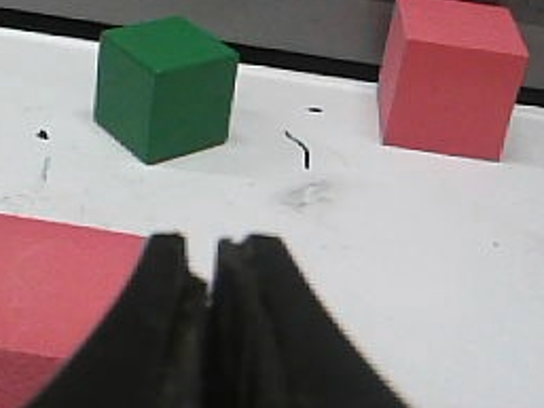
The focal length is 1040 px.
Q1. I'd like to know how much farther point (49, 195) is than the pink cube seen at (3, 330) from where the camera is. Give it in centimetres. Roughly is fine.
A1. 16

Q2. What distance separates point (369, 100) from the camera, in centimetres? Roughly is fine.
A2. 56

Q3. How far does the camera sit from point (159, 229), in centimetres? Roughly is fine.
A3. 44

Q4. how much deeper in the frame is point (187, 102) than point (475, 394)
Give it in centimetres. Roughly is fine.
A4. 9

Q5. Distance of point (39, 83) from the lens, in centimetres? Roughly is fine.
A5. 53

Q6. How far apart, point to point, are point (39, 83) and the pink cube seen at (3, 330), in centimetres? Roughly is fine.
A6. 26

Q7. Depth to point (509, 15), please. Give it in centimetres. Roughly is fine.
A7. 54

